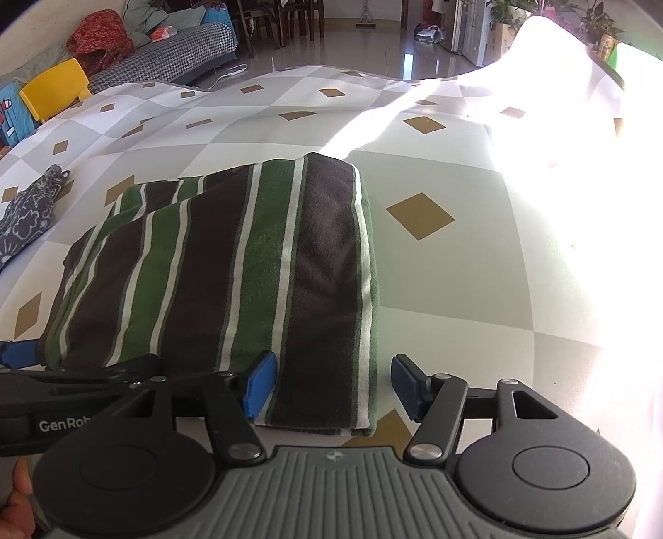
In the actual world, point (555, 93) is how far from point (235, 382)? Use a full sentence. From point (555, 93) to point (235, 382) it is 63 cm.
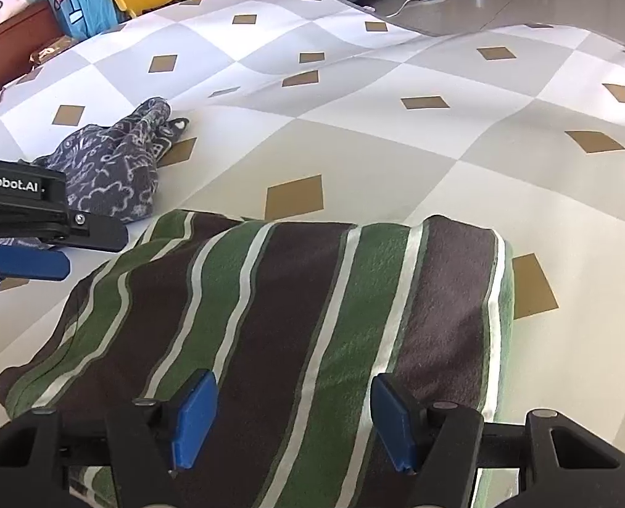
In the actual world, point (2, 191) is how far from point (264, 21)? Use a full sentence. From point (2, 191) to point (264, 21) it is 78 cm.
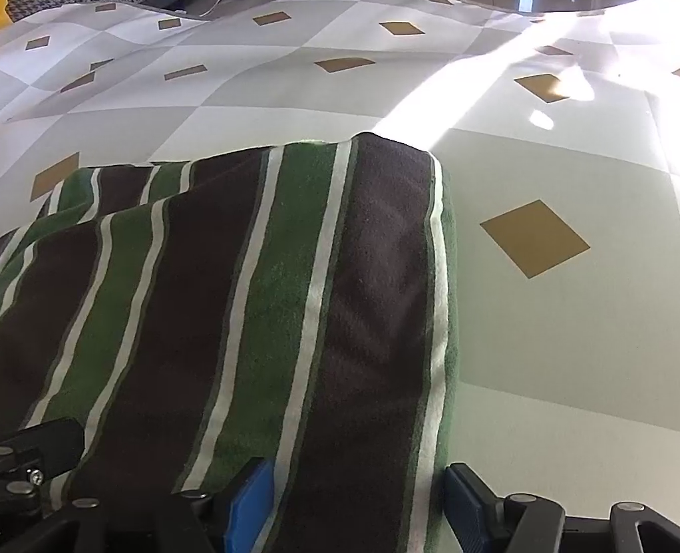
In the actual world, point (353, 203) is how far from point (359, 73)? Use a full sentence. From point (353, 203) to point (359, 73) it is 23 cm.
